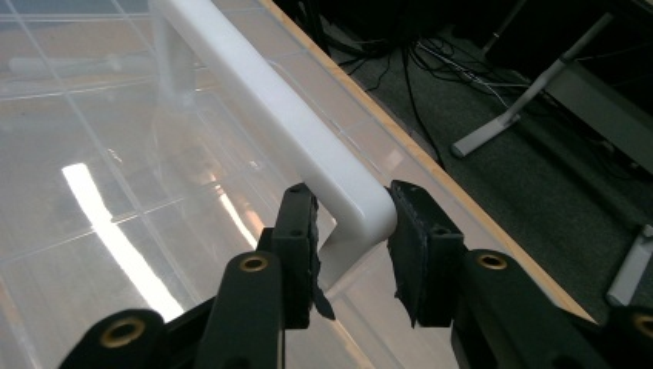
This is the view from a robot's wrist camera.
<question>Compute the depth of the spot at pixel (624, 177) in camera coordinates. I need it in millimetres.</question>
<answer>1596 millimetres.</answer>
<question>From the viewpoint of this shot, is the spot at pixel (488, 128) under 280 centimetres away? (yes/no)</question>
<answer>Yes.</answer>
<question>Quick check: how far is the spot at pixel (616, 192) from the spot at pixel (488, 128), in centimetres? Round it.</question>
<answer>67 centimetres.</answer>
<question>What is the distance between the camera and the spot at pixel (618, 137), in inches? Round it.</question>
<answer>50 inches.</answer>
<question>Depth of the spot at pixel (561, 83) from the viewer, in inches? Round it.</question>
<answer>52 inches.</answer>
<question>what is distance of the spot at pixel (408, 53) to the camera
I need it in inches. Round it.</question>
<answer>67 inches.</answer>
